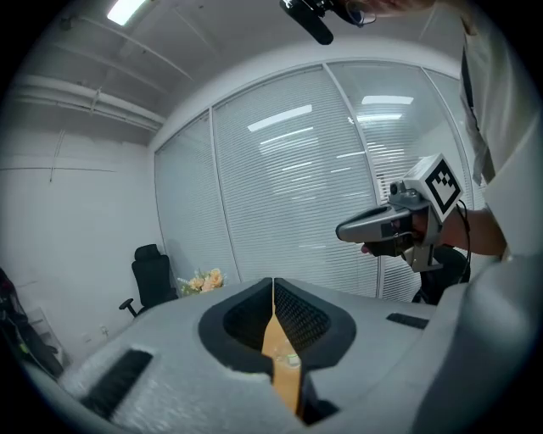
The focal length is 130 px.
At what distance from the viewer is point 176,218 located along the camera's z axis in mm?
1212

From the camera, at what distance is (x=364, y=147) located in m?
0.658

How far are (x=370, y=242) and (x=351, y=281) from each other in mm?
828

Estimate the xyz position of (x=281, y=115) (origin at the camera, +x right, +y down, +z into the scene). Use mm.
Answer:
(67, -756, 807)

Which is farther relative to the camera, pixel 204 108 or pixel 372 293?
pixel 204 108

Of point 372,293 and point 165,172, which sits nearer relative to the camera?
point 372,293

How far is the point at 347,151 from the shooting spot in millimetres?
709

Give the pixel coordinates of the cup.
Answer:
[288,360]

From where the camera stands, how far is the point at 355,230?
6.85 inches

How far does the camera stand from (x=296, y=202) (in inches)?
33.08

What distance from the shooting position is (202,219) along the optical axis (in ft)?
3.578

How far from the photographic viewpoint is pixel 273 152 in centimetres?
85.1

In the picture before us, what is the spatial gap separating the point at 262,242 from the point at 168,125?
191.6 cm

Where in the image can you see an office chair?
[151,274]

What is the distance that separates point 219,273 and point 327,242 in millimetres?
674

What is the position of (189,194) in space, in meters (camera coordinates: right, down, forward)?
(-0.810, -0.219, 1.119)

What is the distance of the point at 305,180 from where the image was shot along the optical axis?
0.810 m

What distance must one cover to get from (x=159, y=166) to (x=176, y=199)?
64.3 centimetres

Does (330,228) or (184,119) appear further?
(184,119)
